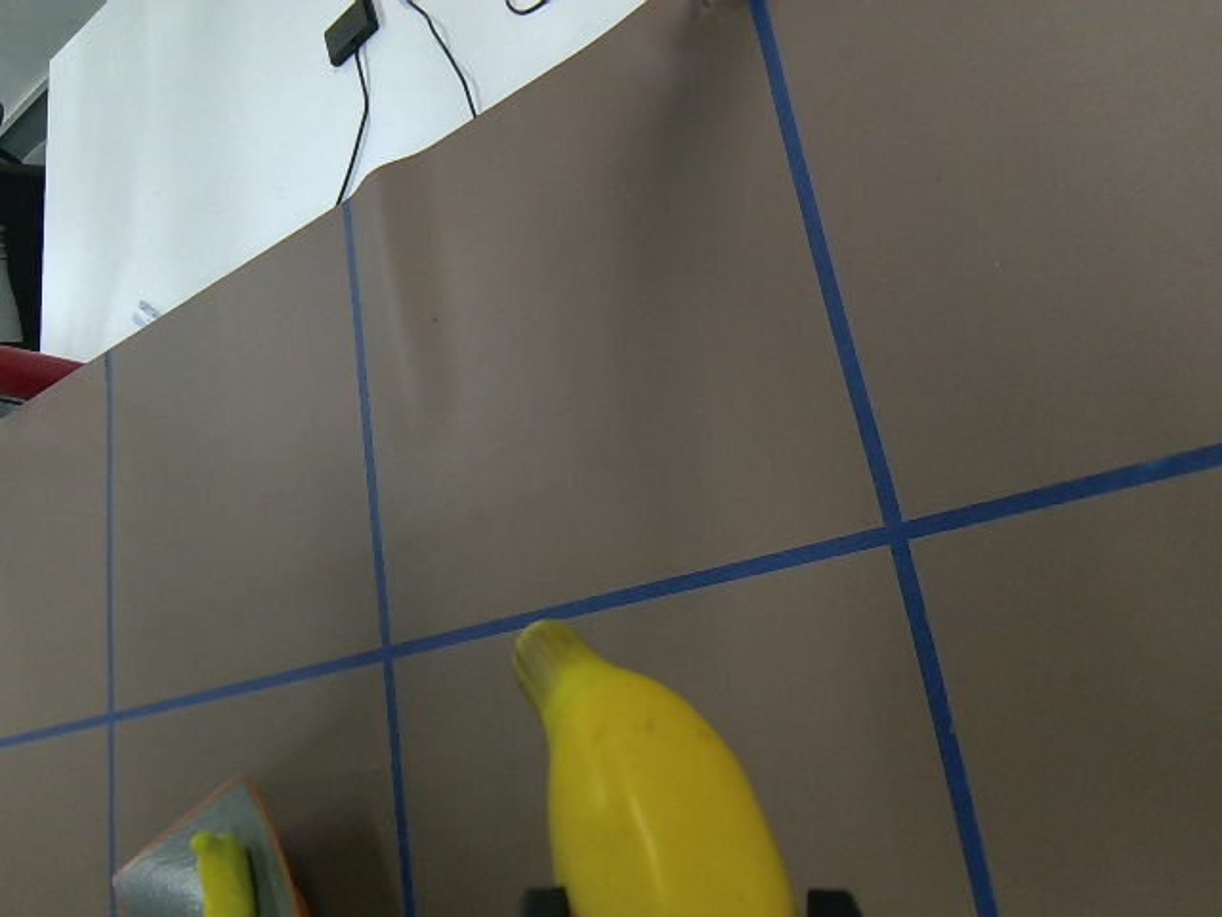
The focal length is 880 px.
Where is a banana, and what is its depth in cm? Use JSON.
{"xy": [659, 830], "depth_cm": 14.3}
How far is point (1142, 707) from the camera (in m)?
0.41
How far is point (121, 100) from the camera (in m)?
1.30
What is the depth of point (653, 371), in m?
0.58
